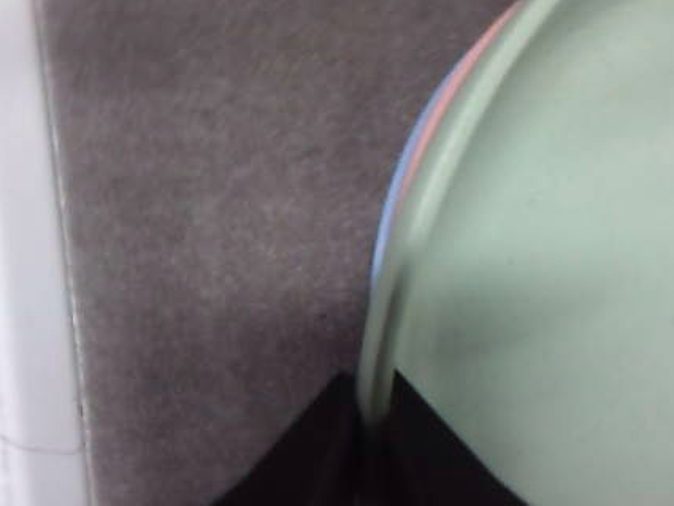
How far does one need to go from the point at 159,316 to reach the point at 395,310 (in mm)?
109

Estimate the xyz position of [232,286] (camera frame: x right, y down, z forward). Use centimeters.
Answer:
(-2.9, 0.9, 20.3)

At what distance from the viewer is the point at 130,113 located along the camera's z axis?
7.67 inches

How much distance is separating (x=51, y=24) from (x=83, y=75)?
1.5 centimetres

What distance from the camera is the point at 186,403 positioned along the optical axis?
0.20m

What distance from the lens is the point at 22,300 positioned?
185 millimetres

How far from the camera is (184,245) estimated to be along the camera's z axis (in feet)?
0.65

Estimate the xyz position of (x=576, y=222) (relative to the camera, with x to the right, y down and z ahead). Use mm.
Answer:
(51, -6, 150)

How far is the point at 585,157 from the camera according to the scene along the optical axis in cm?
14.6

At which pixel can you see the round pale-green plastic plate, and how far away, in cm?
(639, 275), 16.1 cm

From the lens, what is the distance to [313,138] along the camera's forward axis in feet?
0.69

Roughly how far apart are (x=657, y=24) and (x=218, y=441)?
0.495 feet

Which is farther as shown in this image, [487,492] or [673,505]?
[673,505]

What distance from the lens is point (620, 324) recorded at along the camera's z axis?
162mm

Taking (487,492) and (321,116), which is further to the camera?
(321,116)

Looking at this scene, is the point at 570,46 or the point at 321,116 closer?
the point at 570,46

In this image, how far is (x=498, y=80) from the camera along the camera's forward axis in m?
0.10
